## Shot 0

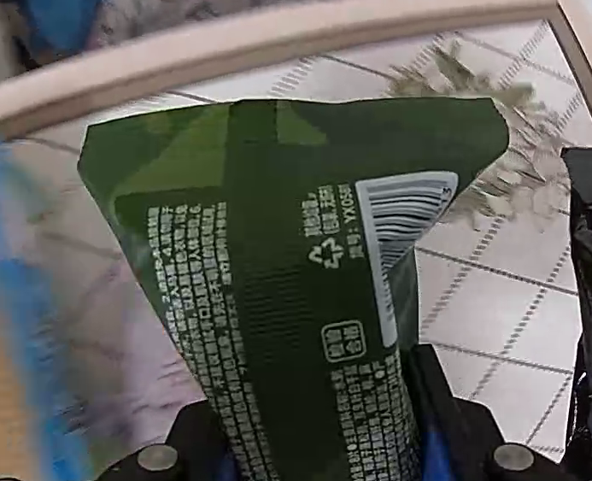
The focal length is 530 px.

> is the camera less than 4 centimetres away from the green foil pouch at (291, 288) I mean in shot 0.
No.
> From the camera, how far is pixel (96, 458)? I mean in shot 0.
About 29.6 centimetres.
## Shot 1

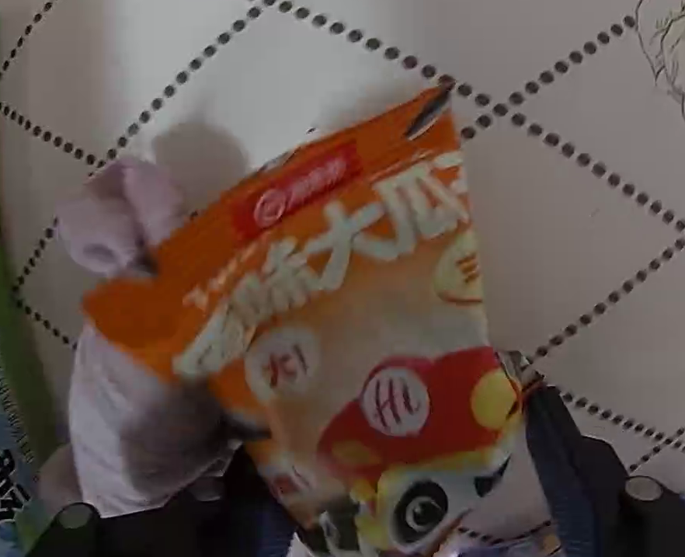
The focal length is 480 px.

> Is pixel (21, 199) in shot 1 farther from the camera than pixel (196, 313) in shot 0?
Yes.
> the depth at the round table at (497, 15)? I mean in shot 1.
About 10.3 centimetres.
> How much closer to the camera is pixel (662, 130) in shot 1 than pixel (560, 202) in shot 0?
25.6 centimetres.
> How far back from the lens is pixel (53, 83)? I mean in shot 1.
About 12.3 centimetres.
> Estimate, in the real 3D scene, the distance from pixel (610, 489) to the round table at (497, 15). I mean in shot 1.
About 11.1 centimetres.
